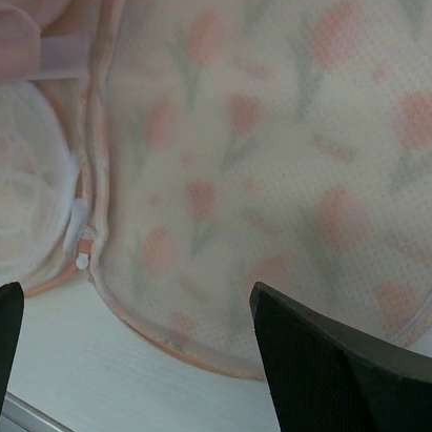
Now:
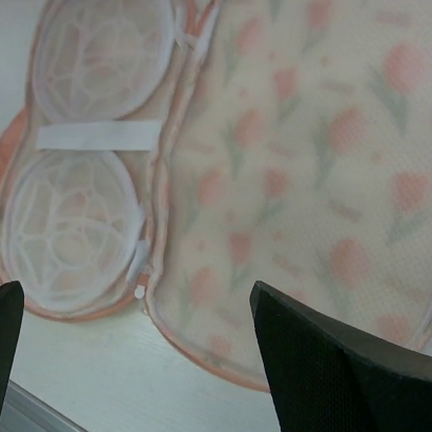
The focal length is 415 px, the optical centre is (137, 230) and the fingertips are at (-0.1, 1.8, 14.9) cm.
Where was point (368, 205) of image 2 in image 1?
[367, 140]
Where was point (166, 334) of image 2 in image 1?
[118, 313]
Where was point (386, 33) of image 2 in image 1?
out of view
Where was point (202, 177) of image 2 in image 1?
[148, 108]
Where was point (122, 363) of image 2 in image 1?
[71, 342]
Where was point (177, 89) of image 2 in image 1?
out of view
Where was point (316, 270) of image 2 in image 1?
[298, 228]
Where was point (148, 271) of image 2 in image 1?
[90, 236]
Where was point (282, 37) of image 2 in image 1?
out of view
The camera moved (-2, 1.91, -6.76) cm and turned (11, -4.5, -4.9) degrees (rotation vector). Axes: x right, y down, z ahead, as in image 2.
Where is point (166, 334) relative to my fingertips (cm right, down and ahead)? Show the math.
Same point in image 1: (118, 313)
Lens distortion: small
Without the rotation = (118, 313) rotated by (-11, 4.5, 4.9) degrees = (140, 399)
Disparity in y = 399 − 334 = 65 px
Pixels from centre = 399 − 230 = 169 px
Depth = (focal length × move down − pixels from centre × move ahead) / disparity = (415 × 1.91 − 169 × (-6.76)) / 65 = (792.65 − (-1142.44)) / 65 = 1935.09 / 65 = 29.8 cm
Right of the camera = (x − centre x) × depth / focal length = (166 − 137) × 29.8 / 415 = 2.1 cm
Down from the camera = (y − centre y) × depth / focal length = (334 − 230) × 29.8 / 415 = 7.5 cm
From the fingertips = (right, down, depth) − fingertips = (2.1, 7.5, 29.8) − (-0.1, 1.8, 14.9) = (2.2, 5.7, 14.9) cm
Is that point where the fingertips would close? no
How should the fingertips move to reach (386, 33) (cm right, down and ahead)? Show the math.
Same point in image 1: out of view, so can't triangulate
Depth ≈ 25.2 cm
Right of the camera ≈ 15.3 cm
Down from the camera ≈ -12.2 cm
From the fingertips = (right, down, depth) − fingertips = (15.3, -12.2, 25.2) − (-0.1, 1.8, 14.9) = (15.4, -14.0, 10.3) cm
Is that point where the fingertips would close? no
